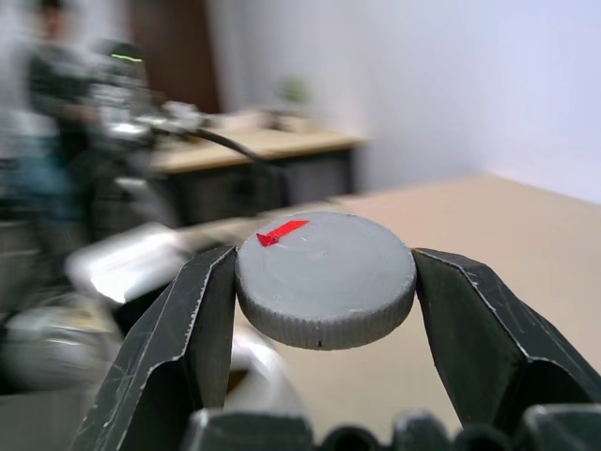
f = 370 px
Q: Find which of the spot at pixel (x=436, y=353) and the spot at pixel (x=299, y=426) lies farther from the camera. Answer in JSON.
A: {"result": "spot at pixel (x=436, y=353)"}
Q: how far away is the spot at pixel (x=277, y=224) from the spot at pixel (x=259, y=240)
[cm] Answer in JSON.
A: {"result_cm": 1.0}
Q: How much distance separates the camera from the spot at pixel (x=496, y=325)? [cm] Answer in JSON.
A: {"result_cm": 6.3}
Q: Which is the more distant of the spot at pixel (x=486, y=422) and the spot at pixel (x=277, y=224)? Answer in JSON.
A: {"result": "spot at pixel (x=277, y=224)"}
